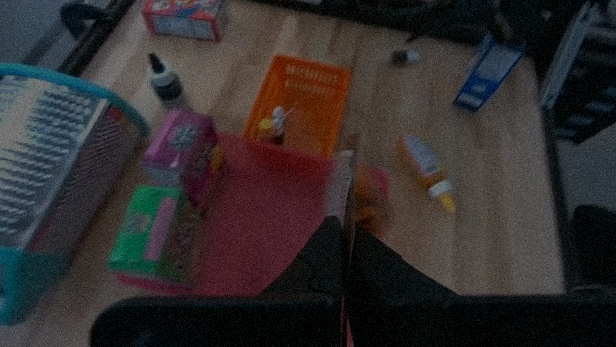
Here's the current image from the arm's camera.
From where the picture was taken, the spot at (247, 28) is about 544 mm away.
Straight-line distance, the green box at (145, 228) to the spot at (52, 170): 141 mm.
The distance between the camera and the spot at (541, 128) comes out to 490 mm.
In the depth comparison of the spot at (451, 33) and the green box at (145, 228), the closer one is the green box at (145, 228).
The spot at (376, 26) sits 566 mm from the camera.
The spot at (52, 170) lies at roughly 308 mm from the camera.
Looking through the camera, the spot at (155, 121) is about 449 mm away.
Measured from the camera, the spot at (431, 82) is 517 mm away.
